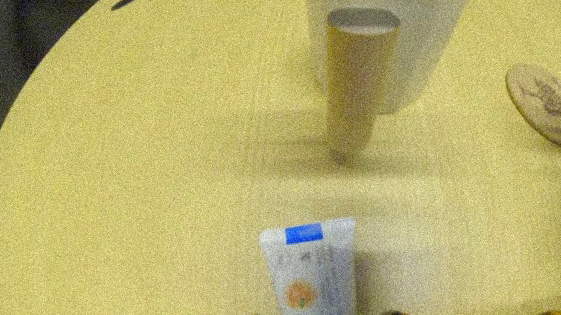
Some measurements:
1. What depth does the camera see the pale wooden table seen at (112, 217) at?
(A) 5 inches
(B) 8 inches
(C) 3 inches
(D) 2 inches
(B)
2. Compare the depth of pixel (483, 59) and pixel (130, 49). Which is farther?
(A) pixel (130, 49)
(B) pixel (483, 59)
(A)
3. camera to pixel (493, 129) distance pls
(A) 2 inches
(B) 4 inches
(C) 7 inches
(C)
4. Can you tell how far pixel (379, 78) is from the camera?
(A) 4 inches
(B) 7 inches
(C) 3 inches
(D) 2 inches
(A)
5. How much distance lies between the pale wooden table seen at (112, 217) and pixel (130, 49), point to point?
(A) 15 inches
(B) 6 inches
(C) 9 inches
(C)
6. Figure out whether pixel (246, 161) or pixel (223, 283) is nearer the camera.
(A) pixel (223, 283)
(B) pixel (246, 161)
(A)
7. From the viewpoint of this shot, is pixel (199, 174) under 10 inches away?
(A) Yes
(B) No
(A)
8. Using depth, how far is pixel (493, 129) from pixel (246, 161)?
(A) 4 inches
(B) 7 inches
(B)
